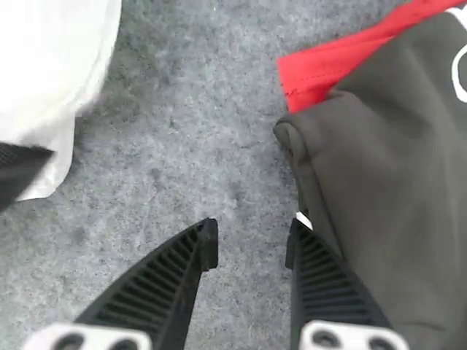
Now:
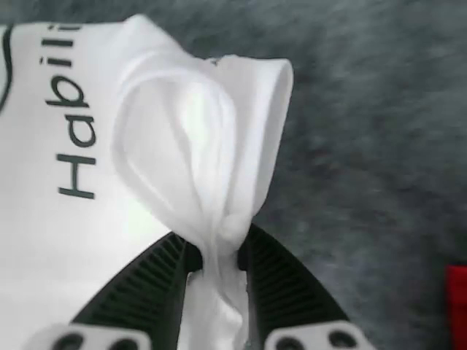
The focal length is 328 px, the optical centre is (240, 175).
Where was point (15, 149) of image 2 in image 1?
out of view
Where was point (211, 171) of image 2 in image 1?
out of view
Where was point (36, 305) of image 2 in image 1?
out of view
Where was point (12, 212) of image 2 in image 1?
out of view
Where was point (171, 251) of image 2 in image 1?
on the gripper
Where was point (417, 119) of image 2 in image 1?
out of view
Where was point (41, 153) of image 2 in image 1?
out of view
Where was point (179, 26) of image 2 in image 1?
out of view
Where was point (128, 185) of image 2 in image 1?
out of view
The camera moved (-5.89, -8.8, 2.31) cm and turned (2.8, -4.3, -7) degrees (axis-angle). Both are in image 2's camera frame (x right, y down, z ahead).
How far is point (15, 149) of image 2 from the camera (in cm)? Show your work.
In image 1: out of view, so can't triangulate
Depth ~ 13.5 cm
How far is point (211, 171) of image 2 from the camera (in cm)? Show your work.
In image 1: out of view, so can't triangulate
Depth ~ 12.4 cm
